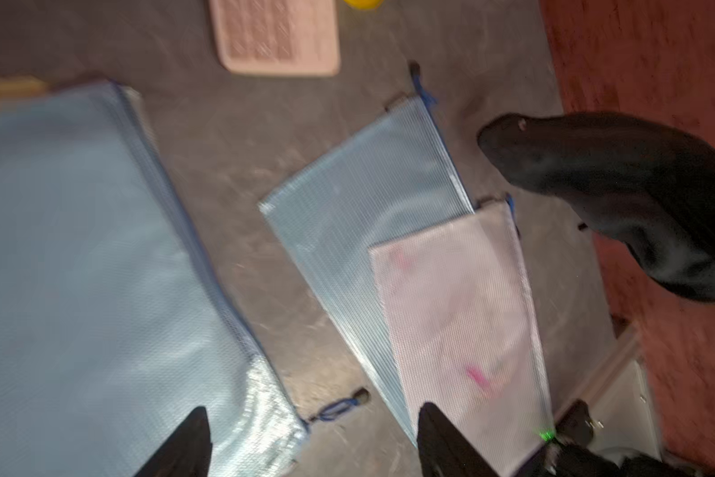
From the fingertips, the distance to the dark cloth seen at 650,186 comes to 340 millimeters.
